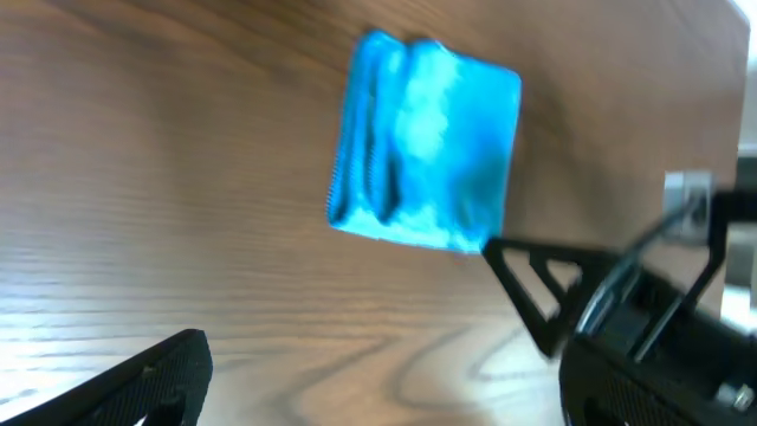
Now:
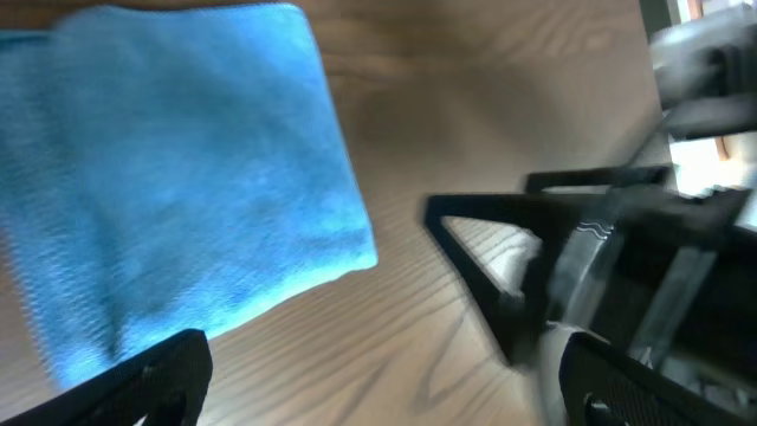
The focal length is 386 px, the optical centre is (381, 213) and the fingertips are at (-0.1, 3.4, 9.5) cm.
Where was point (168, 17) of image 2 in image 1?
[461, 60]
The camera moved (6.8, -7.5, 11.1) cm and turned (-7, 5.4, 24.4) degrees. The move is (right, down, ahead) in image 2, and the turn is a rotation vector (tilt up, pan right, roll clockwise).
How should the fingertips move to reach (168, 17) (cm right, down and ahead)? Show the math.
In image 1: (461, 60)
Lens distortion: small
Corrected for the turn = (461, 60) rotated by (7, -5.4, -24.4) degrees = (344, -8)
Disparity in x = 344 - 168 = 176 px
Pixels from centre = 344 - 381 = -37 px
Depth = (focal length × move right - pixels from centre × move ahead) / disparity = (386 × 6.8 - (-37) × 11.1) / 176 = (2624.8 - (-410.7)) / 176 = 3035.5 / 176 = 17.2 cm
Right of the camera ≈ -9.6 cm
Down from the camera ≈ -8.9 cm
Offset = (right, down, depth) - fingertips = (-9.6, -8.9, 17.2) - (-0.1, 3.4, 9.5) = (-9.5, -12.3, 7.7) cm
Between the fingers? no
